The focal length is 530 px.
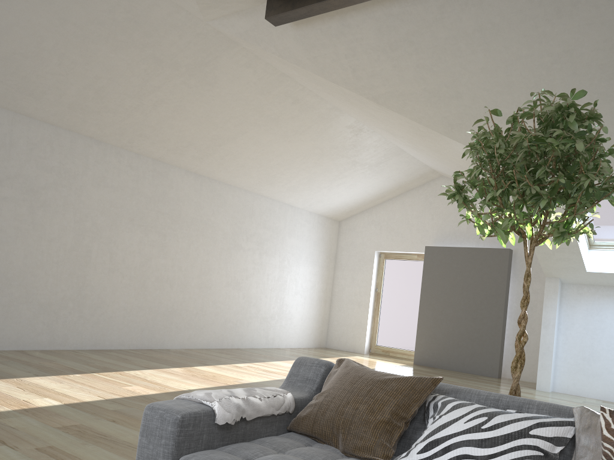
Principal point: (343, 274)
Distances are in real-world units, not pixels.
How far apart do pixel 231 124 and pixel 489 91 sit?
3.67 m

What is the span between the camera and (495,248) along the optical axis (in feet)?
30.7

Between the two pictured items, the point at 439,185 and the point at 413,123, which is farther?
the point at 439,185

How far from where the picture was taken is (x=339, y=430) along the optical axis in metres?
2.03

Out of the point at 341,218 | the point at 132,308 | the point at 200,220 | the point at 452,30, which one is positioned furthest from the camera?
the point at 341,218

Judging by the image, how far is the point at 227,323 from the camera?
911 cm

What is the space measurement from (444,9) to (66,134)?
4.89m

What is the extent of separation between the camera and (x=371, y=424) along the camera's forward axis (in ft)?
6.41

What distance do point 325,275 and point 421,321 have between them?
8.08ft

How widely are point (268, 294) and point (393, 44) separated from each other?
231 inches

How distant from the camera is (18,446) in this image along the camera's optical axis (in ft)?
9.51

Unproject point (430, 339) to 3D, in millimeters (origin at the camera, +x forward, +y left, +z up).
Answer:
(9836, -1608, -1206)

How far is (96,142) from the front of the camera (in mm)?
7016

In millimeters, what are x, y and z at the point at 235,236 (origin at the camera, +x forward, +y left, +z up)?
(9158, 1857, 652)

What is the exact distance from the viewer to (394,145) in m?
8.81

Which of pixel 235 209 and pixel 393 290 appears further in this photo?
pixel 393 290

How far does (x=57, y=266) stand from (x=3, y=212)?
2.90ft

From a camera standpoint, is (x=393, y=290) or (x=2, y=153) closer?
(x=2, y=153)

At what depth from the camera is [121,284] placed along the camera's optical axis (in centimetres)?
742

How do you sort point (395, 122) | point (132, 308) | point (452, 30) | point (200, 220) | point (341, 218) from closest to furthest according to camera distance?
1. point (452, 30)
2. point (395, 122)
3. point (132, 308)
4. point (200, 220)
5. point (341, 218)

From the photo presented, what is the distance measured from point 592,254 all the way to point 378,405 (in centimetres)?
660

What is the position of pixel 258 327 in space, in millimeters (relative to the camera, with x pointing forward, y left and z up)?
(9739, 1569, -986)

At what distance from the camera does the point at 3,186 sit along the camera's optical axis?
612 cm
